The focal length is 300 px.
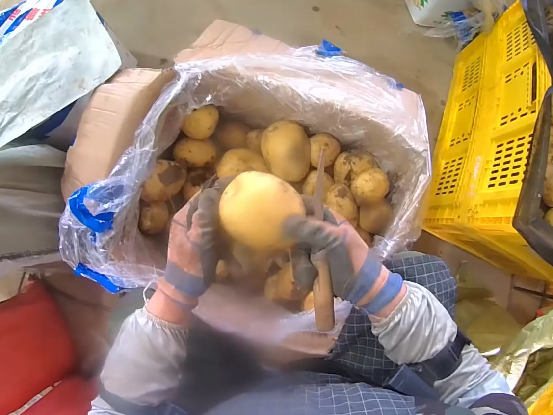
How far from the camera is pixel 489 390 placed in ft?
0.757

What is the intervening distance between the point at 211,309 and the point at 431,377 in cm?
34.3

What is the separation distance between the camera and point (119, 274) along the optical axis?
422 mm

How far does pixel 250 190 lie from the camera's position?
0.299m

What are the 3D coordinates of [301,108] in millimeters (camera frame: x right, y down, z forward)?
(39, -156, 459)

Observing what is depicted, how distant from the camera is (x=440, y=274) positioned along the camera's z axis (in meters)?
0.366

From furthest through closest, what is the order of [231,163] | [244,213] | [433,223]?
[433,223]
[231,163]
[244,213]

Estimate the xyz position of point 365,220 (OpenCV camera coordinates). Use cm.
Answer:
(15.8, 2.3, 52.0)

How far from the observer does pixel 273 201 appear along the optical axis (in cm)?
29.8

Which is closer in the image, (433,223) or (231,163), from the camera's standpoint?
(231,163)

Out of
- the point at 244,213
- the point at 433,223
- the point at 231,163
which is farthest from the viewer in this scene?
the point at 433,223

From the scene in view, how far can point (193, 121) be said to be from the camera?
540 mm

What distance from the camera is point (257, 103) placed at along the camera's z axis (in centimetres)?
50.7

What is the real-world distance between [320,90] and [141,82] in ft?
0.962

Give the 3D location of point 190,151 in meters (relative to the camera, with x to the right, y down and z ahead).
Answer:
(-0.166, -0.109, 0.567)

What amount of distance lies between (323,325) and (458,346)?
17.4cm

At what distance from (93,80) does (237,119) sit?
1.051 feet

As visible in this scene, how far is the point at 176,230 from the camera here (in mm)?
319

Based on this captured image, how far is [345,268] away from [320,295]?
59mm

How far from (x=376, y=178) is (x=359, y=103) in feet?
0.401

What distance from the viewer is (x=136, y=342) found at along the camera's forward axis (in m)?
0.298

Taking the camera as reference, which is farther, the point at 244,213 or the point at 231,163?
the point at 231,163
